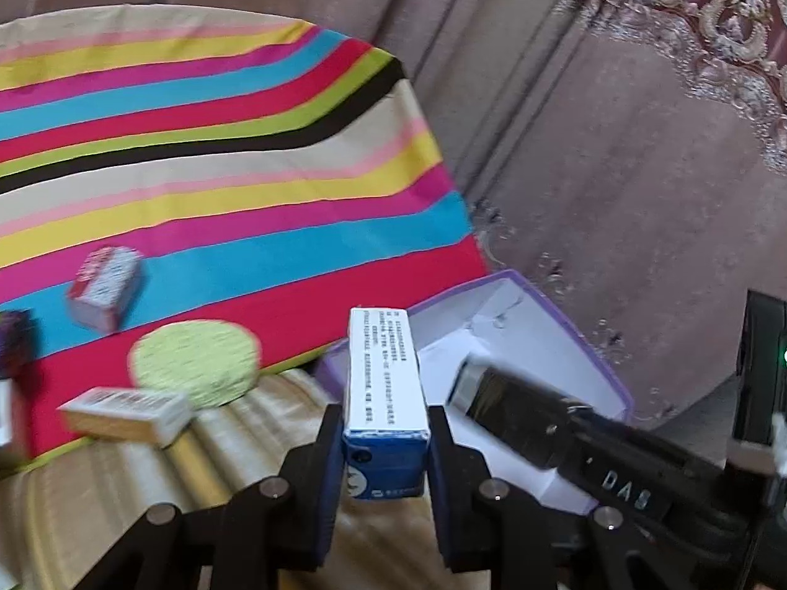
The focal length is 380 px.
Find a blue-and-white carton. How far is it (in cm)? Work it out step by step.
Pixel: (384, 391)
Edges: (345, 404), (426, 404)
Span in the image = 426 - 345 = 81 px
Actual span ≈ 2.5 cm
Distance = focal length * actual span / span in the image = 380 * 2.5 / 81 = 11.7 cm
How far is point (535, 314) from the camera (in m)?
0.458
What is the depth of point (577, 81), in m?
0.750
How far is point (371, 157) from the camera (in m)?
0.489
